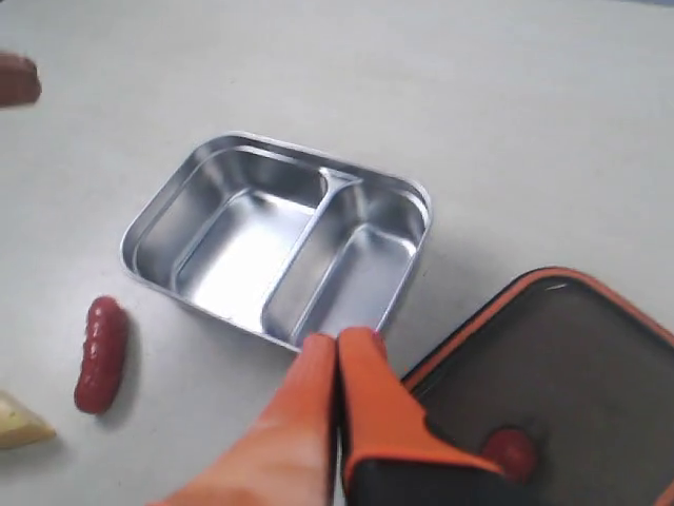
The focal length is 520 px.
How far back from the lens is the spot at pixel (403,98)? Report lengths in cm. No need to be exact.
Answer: The spot at pixel (403,98) sits about 52 centimetres away.
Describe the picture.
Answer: An orange gripper reaches over a pale table holding a divided metal container, a dark tray with an orange rim and some small food-like items.
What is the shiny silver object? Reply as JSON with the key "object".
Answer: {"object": "divided metal container"}
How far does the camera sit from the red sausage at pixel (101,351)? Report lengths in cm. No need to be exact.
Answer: Around 39 centimetres.
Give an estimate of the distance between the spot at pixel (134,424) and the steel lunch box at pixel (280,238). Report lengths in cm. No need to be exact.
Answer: It's about 18 centimetres.
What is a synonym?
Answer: A synonym is a word that means the same or nearly the same as another word.
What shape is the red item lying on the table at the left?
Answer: Long and rounded, slightly curved
